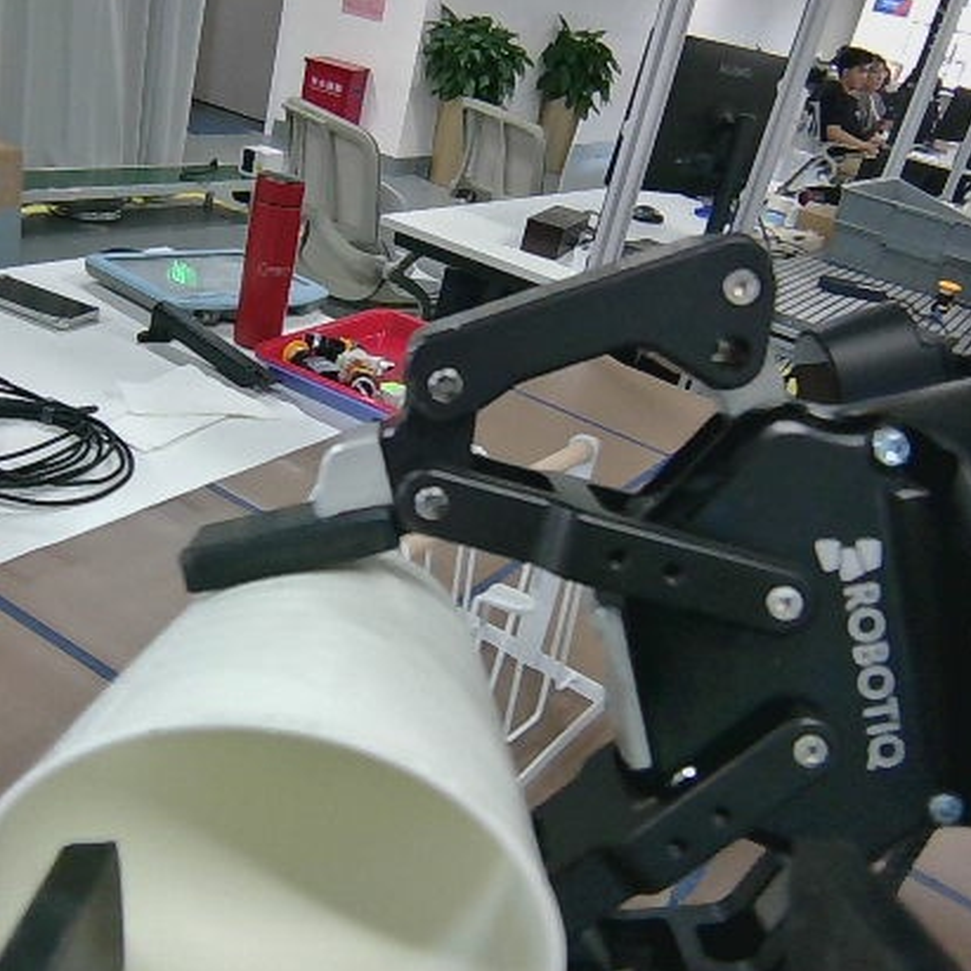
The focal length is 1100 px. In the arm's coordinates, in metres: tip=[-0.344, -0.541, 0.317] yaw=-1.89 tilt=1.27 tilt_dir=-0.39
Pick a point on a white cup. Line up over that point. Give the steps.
White cup: at (294, 771)
Spot straight below the gripper: (466, 862)
Gap right in the image ≈ -0.027 m
Gap up in the image ≈ 0.003 m
Image right, in the arm's axes = (cos(yaw), sin(yaw)) = (cos(-1.89), sin(-1.89)) = (-0.314, -0.949)
Image up, in the arm's axes = (-sin(yaw), cos(yaw)) = (0.949, -0.314)
Move = gap right × image right + gap up × image up = -0.027 × (-0.314, -0.949) + 0.003 × (0.949, -0.314) = (0.011, 0.025) m
New position = tip + move = (-0.344, -0.541) + (0.011, 0.025) = (-0.333, -0.516) m
Distance to move = √(0.011² + 0.025²) = 0.027 m
Already lined up (within 0.02 m)? 0.027 ≥ 0.02, so no
